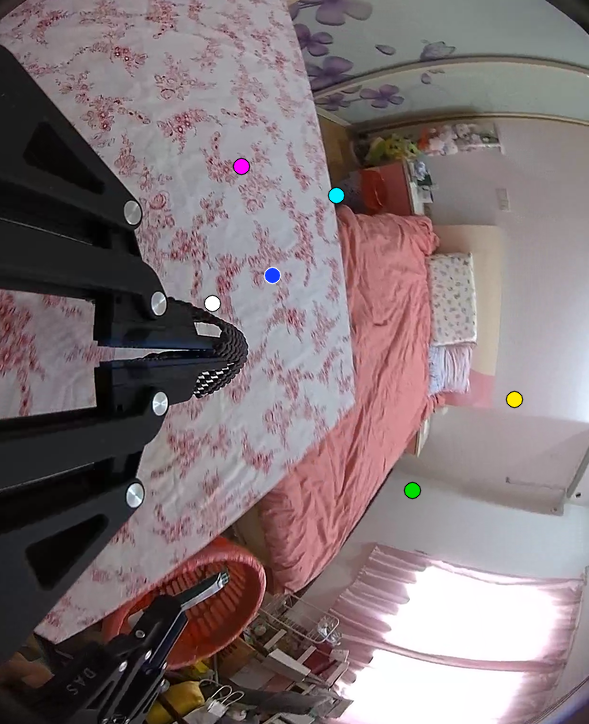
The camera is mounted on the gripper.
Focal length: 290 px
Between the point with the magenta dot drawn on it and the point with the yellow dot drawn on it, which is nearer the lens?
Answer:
the point with the magenta dot drawn on it
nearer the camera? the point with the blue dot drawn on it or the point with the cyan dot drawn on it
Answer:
the point with the blue dot drawn on it
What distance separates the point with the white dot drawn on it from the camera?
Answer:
0.25 m
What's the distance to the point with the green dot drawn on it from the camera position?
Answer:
2.82 m
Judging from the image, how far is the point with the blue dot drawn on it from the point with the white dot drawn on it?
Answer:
0.09 m
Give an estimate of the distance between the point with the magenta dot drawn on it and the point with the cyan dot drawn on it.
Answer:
1.80 m
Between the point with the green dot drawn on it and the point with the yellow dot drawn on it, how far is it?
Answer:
1.47 m
